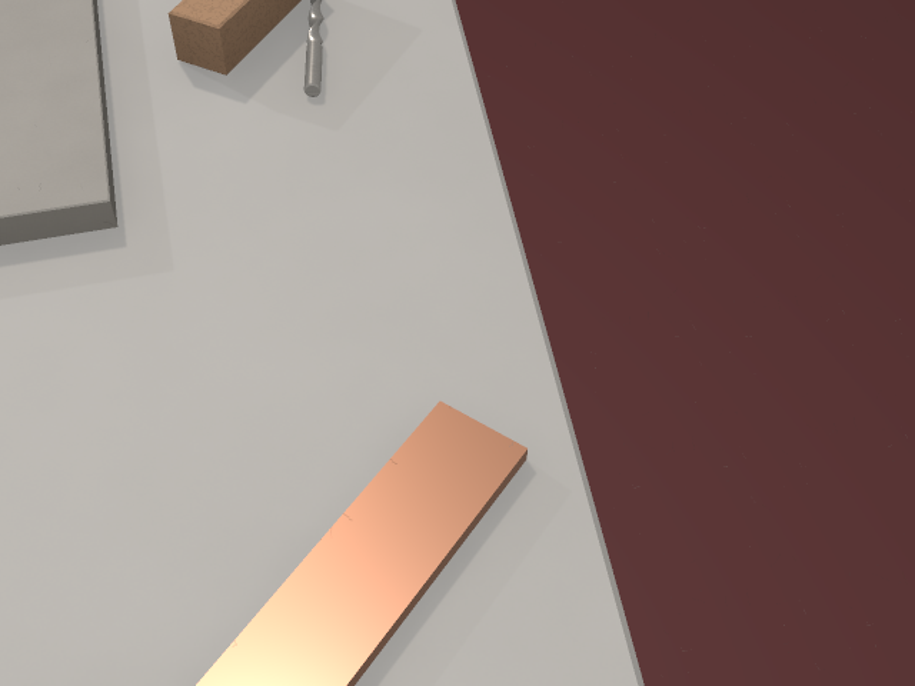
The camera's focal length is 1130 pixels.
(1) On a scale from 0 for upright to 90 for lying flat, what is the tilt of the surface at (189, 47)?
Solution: Approximately 0 degrees
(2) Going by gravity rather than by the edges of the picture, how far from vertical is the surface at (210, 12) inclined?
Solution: Approximately 90 degrees
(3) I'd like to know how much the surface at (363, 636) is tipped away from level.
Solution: Approximately 0 degrees
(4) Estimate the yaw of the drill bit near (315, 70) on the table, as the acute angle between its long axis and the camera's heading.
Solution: Approximately 4 degrees
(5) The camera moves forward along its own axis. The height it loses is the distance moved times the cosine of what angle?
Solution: Approximately 40 degrees
